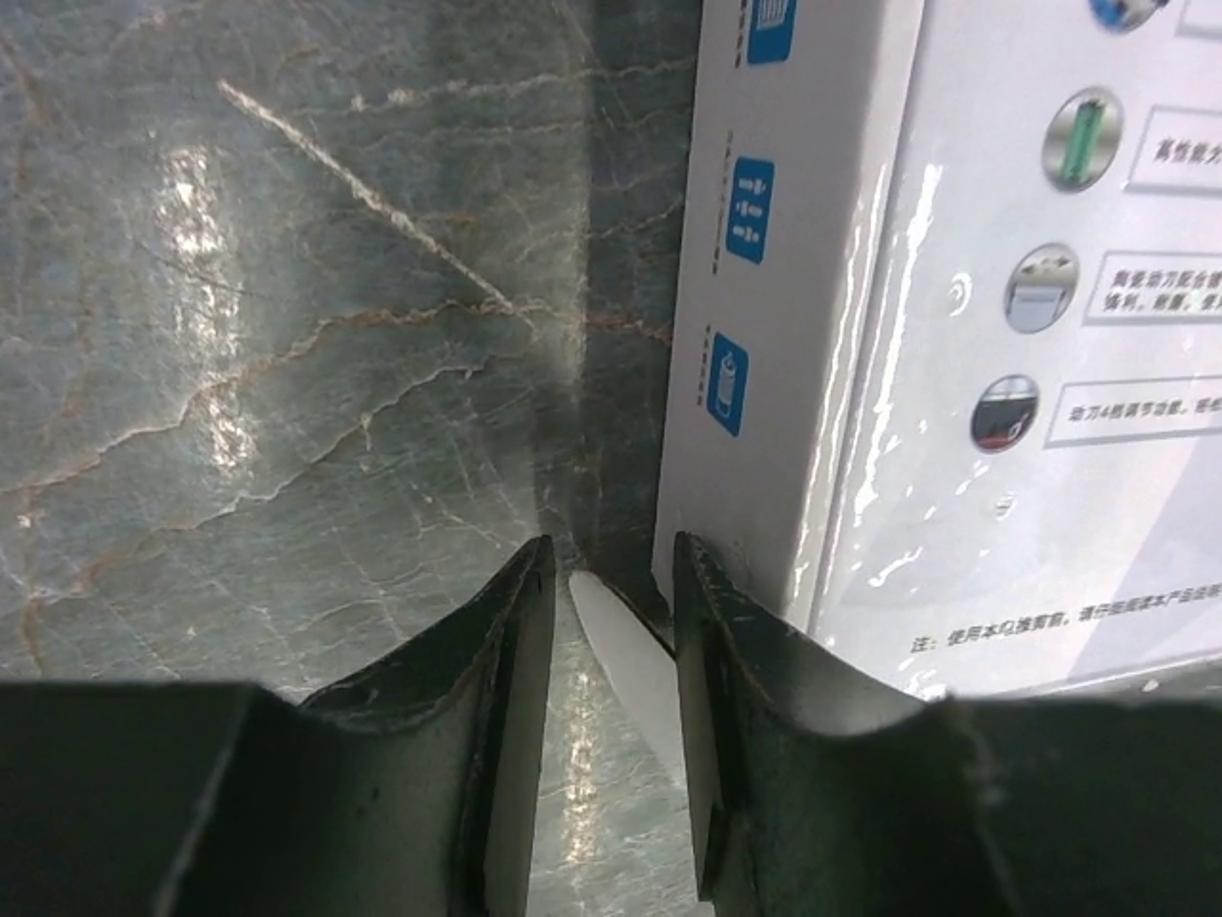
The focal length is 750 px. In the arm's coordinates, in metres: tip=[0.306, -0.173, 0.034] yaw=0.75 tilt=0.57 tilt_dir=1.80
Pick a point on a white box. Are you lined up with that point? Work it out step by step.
White box: at (957, 201)
Going straight down, the gripper lands at: (580, 501)
Error right in the picture ≈ 0.036 m
Error up in the picture ≈ 0.069 m
Picture right, in the arm's axes = (cos(yaw), sin(yaw)) = (cos(0.75), sin(0.75)) = (0.732, 0.682)
Picture up, in the arm's axes = (-sin(yaw), cos(yaw)) = (-0.682, 0.732)
Move = error right · picture right + error up · picture up = 0.036 · (0.732, 0.682) + 0.069 · (-0.682, 0.732) = (-0.021, 0.075) m
Target = tip + move = (0.306, -0.173) + (-0.021, 0.075) = (0.285, -0.098) m
Length of the move = √((-0.021)² + 0.075²) = 0.078 m
Lined up (within 0.02 m)? 0.078 ≥ 0.02, so no
